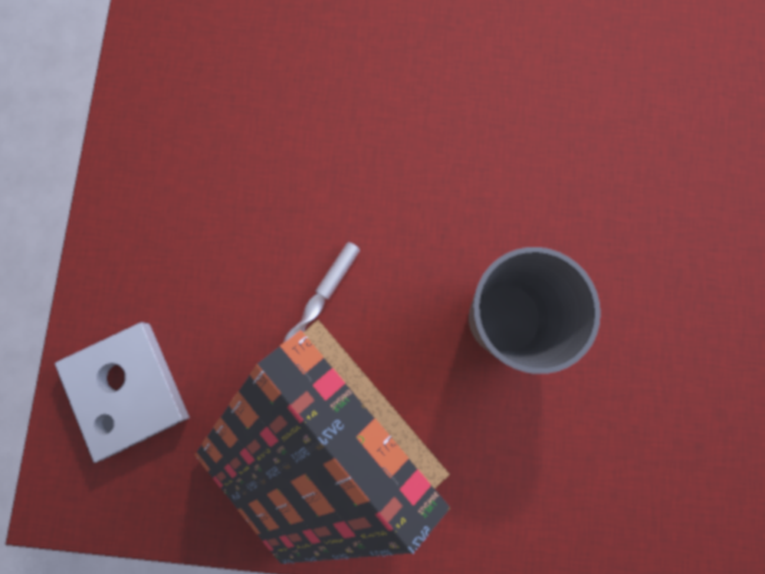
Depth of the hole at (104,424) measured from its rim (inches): 0.6 inches
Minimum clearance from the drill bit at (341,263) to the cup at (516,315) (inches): 3.5 inches
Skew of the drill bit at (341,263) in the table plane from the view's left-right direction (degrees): 58 degrees
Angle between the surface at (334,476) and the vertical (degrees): 26 degrees
